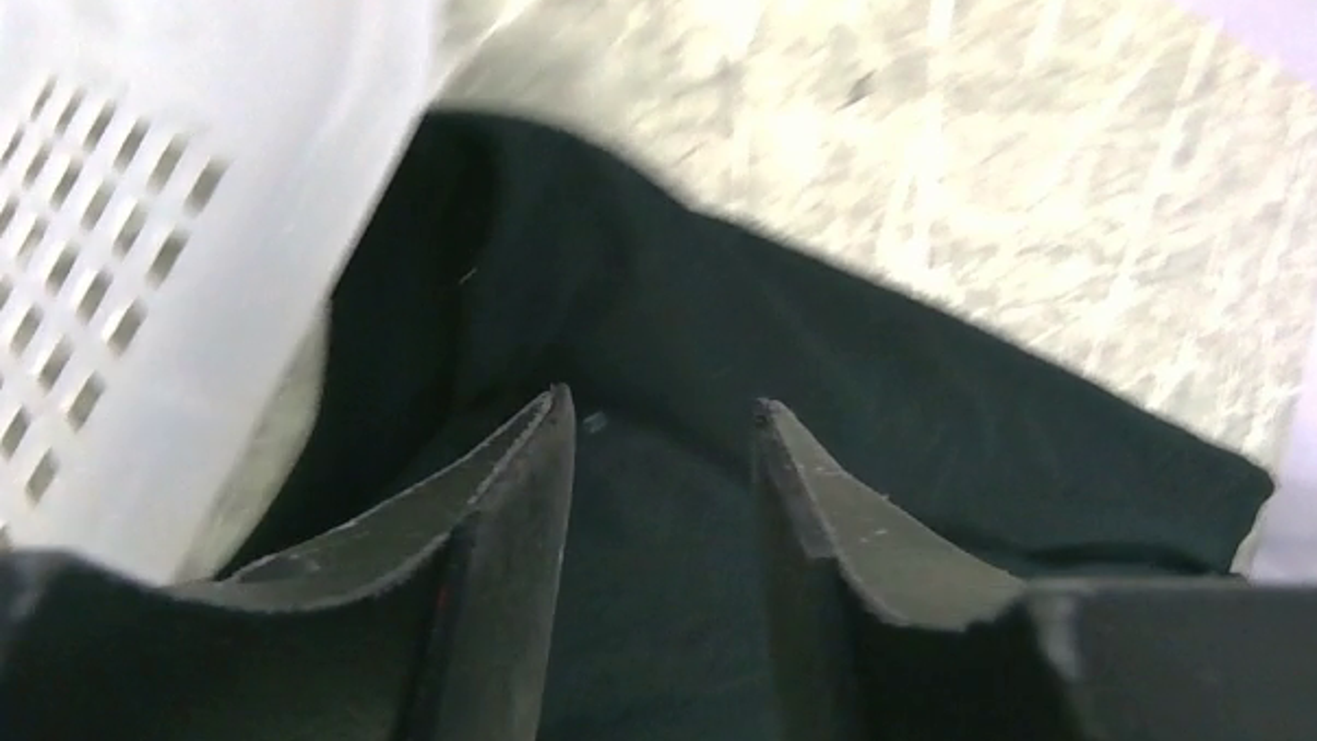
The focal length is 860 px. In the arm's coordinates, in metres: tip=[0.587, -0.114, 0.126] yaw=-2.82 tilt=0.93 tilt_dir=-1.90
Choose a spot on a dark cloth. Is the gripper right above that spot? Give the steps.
Dark cloth: pixel (520, 263)
Going straight down, the gripper lands at: (453, 330)
Gap right in the picture ≈ 0.019 m
Gap up in the picture ≈ 0.016 m
Picture right, in the arm's axes = (cos(yaw), sin(yaw)) = (cos(-2.82), sin(-2.82)) = (-0.949, -0.316)
Picture up, in the arm's axes = (-sin(yaw), cos(yaw)) = (0.316, -0.949)
Move = gap right * picture right + gap up * picture up = 0.019 * (-0.949, -0.316) + 0.016 * (0.316, -0.949) = (-0.013, -0.021) m
New position = tip + move = (0.587, -0.114) + (-0.013, -0.021) = (0.574, -0.135) m
Length of the move = sqrt((-0.013)^2 + (-0.021)^2) = 0.025 m
Lined up (within 0.02 m)? 0.025 >= 0.02, so no
